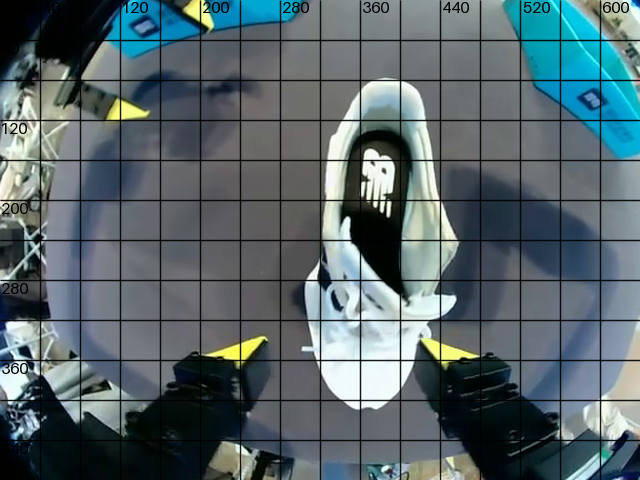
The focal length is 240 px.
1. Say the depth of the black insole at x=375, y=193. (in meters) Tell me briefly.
It's roughly 0.206 m from the lens.
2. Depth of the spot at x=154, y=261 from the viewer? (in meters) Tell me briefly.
0.266 m from the camera.
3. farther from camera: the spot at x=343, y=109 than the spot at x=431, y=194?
Yes
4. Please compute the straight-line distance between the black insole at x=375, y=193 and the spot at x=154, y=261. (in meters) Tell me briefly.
Close to 0.283 m.
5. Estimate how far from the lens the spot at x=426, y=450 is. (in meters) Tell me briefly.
Roughly 0.237 m.
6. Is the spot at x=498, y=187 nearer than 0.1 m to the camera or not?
No
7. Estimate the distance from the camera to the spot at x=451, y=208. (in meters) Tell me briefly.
0.239 m from the camera.
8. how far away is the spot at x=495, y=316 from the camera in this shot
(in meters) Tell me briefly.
The spot at x=495, y=316 sits about 0.233 m away.
